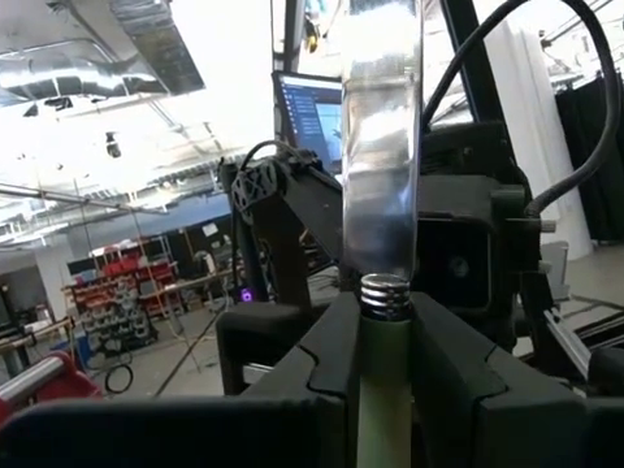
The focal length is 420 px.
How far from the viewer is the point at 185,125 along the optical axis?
477.9cm

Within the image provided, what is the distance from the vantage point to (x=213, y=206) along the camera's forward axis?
542.7 cm

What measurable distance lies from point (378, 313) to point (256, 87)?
15.622 ft

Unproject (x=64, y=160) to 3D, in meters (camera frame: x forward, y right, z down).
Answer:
(4.723, -2.647, -0.788)

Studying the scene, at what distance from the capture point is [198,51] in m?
3.837

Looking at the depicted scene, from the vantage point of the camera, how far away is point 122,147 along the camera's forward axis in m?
4.761

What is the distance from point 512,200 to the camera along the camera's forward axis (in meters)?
0.162

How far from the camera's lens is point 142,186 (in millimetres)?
5229

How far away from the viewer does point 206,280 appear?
17.379ft

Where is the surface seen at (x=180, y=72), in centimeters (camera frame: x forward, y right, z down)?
(399.1, -120.8, -149.4)

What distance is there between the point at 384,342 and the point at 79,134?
5072 millimetres

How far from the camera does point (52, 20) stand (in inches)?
134.06

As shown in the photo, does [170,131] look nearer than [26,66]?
No

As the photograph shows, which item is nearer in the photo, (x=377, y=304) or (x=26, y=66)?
(x=377, y=304)

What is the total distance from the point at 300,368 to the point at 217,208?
550.7 cm

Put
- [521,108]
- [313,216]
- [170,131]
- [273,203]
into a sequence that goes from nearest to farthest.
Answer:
[313,216] < [273,203] < [521,108] < [170,131]

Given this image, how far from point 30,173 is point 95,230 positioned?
0.863 meters
